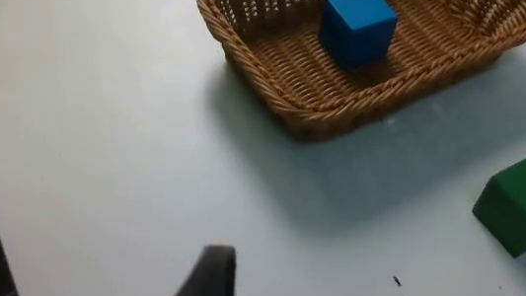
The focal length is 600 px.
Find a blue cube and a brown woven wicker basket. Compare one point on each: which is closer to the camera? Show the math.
Blue cube: at (357, 25), depth ≈ 53.5 cm
Brown woven wicker basket: at (463, 10), depth ≈ 63.6 cm
Comparison: 53.5 < 63.6
Closer: blue cube
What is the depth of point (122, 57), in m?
0.58
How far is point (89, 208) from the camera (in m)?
0.48
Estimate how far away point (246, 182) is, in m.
0.50
